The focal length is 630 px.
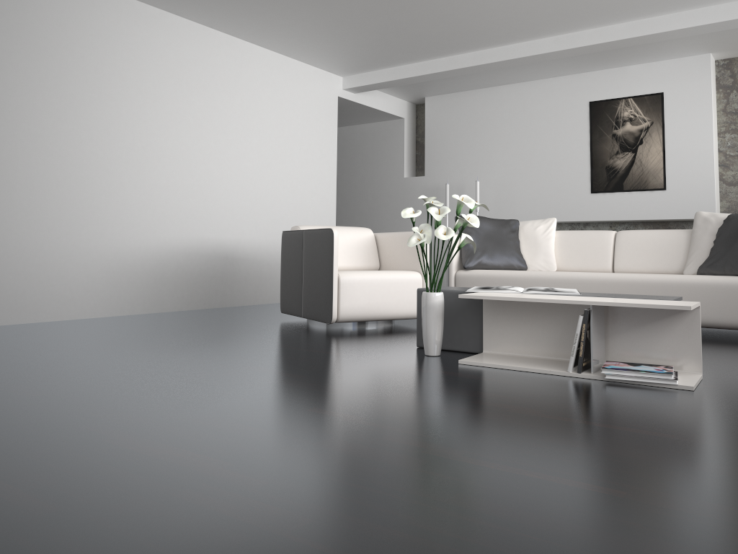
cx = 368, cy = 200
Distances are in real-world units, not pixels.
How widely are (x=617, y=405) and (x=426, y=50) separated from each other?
15.3 ft

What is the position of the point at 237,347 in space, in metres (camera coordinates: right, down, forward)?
(-0.69, 0.77, 3.34)

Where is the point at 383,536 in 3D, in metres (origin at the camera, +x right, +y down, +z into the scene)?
(0.03, 0.60, 1.13)

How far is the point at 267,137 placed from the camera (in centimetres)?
623

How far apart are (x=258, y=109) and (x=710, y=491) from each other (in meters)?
5.33

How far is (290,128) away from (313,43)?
3.00 ft

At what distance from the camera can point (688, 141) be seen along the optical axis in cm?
631

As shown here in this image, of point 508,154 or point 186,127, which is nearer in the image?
point 186,127

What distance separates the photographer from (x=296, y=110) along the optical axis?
6595 mm

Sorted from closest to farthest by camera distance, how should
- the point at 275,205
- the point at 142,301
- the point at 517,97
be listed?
the point at 142,301 → the point at 275,205 → the point at 517,97

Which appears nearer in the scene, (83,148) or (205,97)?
(83,148)

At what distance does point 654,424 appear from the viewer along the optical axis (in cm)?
190

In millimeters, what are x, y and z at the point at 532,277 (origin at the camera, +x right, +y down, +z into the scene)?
(1192, 556, 4613)

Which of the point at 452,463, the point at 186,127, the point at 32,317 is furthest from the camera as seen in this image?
the point at 186,127

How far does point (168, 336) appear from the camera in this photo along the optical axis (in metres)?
3.73

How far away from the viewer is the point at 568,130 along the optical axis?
7023 millimetres

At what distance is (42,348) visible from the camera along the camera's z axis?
3.24m

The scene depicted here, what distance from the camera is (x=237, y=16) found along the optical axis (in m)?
5.43

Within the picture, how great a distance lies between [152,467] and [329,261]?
261 cm

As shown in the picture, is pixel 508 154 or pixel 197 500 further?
pixel 508 154

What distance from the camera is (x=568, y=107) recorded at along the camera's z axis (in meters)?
7.05

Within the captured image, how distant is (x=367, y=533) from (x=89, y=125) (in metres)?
4.30

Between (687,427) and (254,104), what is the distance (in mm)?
4966
